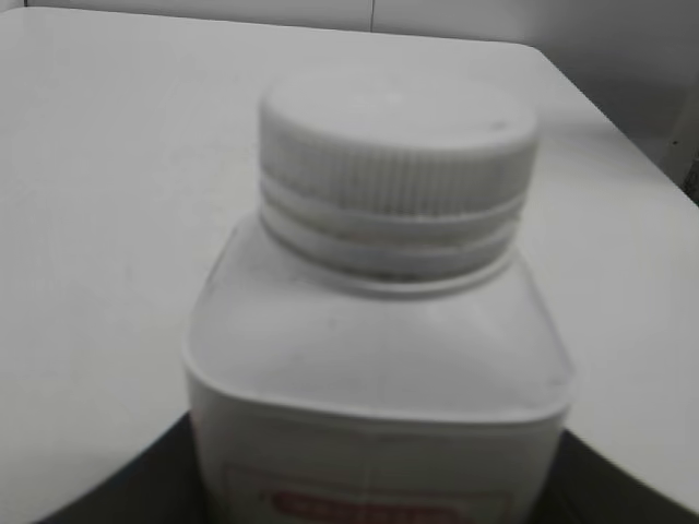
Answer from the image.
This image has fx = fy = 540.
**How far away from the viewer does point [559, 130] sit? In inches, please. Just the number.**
14.9

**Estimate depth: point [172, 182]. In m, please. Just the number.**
0.281

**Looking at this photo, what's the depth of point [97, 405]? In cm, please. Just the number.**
16.5

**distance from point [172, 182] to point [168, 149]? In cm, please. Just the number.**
4.0

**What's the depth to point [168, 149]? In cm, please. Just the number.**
31.1

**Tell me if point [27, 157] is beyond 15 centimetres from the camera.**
yes

